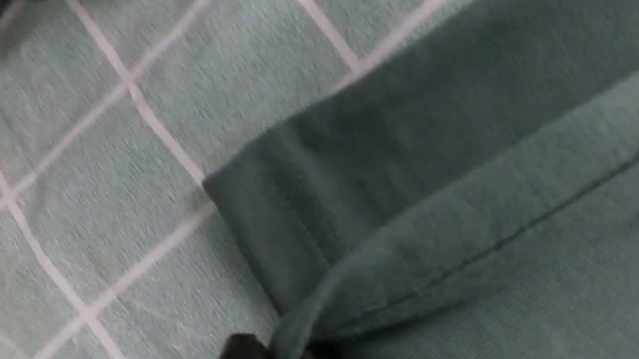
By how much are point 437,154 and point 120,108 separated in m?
0.078

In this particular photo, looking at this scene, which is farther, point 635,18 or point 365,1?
point 365,1

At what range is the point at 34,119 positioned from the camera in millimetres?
181

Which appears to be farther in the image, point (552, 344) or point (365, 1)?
point (365, 1)

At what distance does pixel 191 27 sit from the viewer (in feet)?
0.554

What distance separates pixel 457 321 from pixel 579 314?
0.021 m

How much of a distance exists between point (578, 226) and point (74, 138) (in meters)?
0.118

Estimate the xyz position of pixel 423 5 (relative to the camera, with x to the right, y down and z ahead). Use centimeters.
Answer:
(2.1, -3.6, 15.5)

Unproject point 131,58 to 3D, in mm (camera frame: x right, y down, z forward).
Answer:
(-45, -29, 173)

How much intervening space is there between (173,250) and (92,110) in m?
0.040

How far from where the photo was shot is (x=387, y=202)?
150 mm

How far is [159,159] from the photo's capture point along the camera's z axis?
0.172m

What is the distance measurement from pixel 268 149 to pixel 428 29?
0.137 ft

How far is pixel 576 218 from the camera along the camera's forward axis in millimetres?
132

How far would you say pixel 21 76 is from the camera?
0.181 m

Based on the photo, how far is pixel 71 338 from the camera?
180 millimetres

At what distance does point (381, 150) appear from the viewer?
151 millimetres

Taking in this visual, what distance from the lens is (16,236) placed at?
183 millimetres

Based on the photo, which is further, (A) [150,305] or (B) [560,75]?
(A) [150,305]

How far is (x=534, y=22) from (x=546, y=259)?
0.147 feet

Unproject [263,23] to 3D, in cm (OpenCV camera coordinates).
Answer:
(-1.3, -3.5, 16.4)
